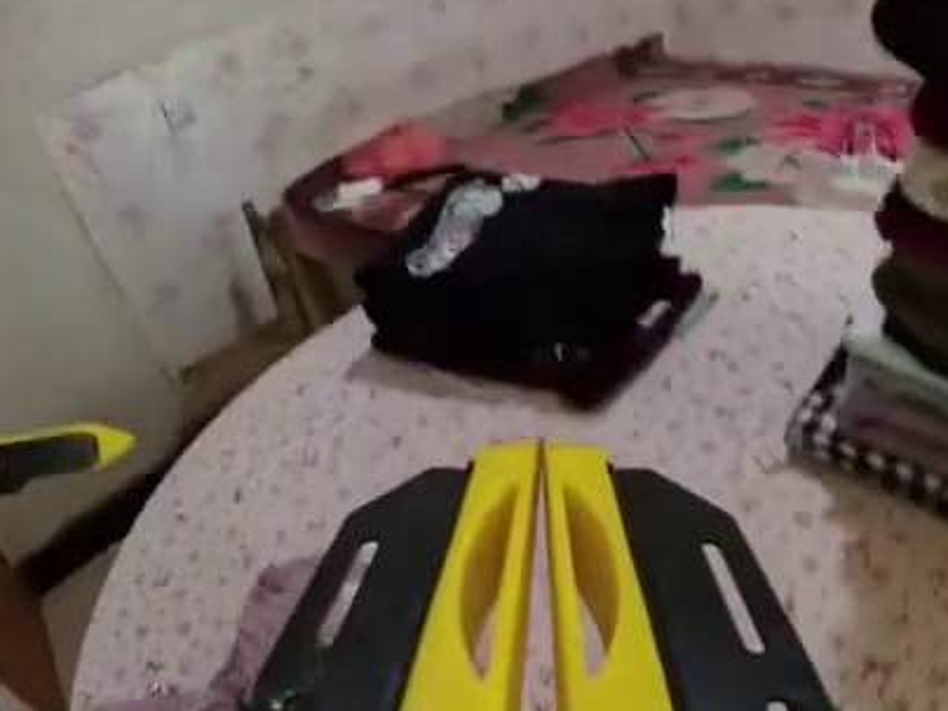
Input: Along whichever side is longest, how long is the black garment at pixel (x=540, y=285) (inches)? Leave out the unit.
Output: 16.5
